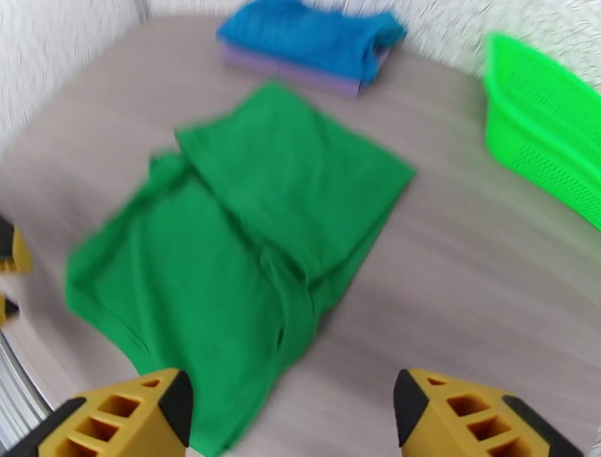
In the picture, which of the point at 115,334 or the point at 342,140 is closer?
the point at 115,334

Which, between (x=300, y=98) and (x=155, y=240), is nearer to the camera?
(x=155, y=240)

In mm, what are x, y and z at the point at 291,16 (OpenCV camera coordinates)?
(-11, -332, 403)

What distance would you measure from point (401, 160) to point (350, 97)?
0.118m

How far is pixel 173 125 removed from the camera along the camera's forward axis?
370 millimetres

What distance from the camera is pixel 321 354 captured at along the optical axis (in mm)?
241

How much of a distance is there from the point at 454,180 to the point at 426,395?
295 millimetres

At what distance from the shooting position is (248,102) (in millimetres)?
375

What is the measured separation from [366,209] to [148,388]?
25.3 cm

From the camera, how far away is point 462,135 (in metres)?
0.344

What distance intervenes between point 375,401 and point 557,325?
0.214 m

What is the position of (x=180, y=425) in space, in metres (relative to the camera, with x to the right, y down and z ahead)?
(-0.036, 0.059, 0.077)

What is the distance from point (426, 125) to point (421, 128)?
1.1 cm

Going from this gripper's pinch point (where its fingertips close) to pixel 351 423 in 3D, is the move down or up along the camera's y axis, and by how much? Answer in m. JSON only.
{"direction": "down", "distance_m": 0.102}

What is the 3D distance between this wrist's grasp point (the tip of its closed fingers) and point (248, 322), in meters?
0.169

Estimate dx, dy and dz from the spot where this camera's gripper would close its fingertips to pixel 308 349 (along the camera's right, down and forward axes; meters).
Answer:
(0.006, 0.045, 0.153)

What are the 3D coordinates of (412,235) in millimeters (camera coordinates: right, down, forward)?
(107, 4, 284)

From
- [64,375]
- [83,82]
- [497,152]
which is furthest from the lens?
[83,82]

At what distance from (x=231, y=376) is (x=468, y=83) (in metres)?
0.508

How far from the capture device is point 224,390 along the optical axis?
0.227m

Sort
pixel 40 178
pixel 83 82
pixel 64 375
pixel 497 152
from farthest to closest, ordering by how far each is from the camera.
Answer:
1. pixel 83 82
2. pixel 40 178
3. pixel 497 152
4. pixel 64 375

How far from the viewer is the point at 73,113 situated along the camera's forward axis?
419 mm

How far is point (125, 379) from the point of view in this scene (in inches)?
9.09

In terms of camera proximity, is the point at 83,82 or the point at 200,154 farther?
the point at 83,82

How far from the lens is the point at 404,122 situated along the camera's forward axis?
1.161 feet

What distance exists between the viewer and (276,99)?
1.214ft

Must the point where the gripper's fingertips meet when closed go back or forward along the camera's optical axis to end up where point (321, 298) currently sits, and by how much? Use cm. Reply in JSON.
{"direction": "forward", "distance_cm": 16.5}
